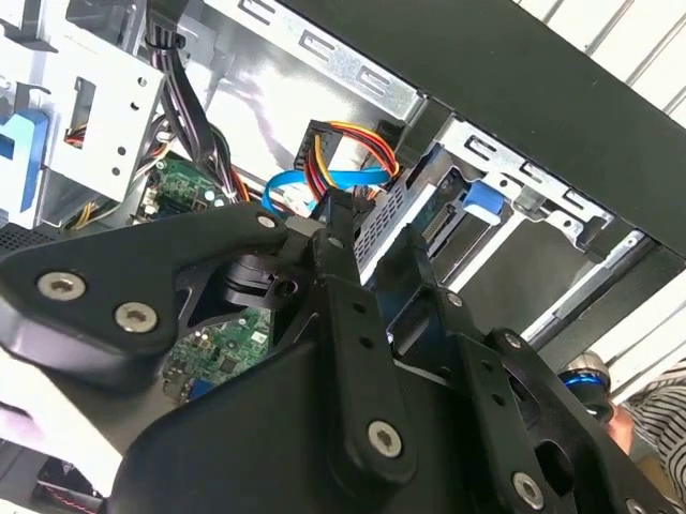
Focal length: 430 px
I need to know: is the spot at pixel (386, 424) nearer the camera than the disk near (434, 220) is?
yes
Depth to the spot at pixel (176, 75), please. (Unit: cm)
18.6 centimeters
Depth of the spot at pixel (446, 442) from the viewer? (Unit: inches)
3.0 inches
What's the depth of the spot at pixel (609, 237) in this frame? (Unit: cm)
17.5 centimeters
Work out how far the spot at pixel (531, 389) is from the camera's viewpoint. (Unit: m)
0.103 meters
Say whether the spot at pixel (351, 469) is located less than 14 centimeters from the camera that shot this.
yes
